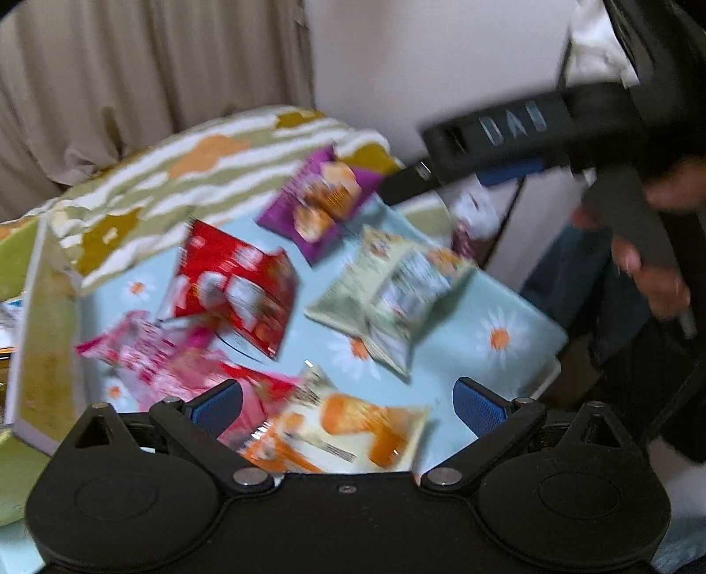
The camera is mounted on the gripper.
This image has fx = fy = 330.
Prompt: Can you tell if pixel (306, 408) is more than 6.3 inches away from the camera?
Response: yes

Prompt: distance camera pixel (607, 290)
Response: approx. 0.338 meters

